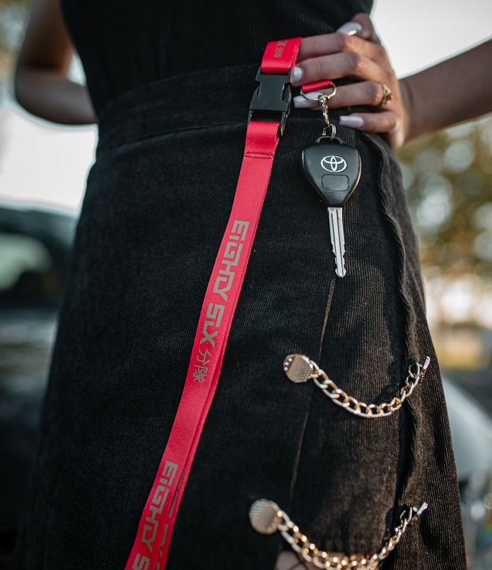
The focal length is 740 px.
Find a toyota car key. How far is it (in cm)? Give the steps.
Pixel: (333, 184)
Opposite edges: (328, 136), (342, 276)
Apparent span = √((342 - 328)² + (276 - 136)²) = 141 px
Real span ≈ 7.9 cm
Distance from the camera = focal length · real span / apparent span = 740 · 7.9 / 141 = 41.5 cm
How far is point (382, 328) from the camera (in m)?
0.399
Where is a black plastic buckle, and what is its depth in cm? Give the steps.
Pixel: (272, 98)
Opposite edges: (268, 120), (276, 73)
Apparent span = √((276 - 268)² + (120 - 73)²) = 48 px
Real span ≈ 2.8 cm
Distance from the camera = focal length · real span / apparent span = 740 · 2.8 / 48 = 43.2 cm
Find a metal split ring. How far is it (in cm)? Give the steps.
Pixel: (321, 94)
Opposite edges: (303, 96), (336, 89)
Apparent span = √((336 - 303)² + (96 - 89)²) = 34 px
Real span ≈ 2.0 cm
Distance from the camera = focal length · real span / apparent span = 740 · 2.0 / 34 = 43.5 cm
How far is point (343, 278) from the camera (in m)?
0.404
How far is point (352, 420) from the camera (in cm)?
37.8
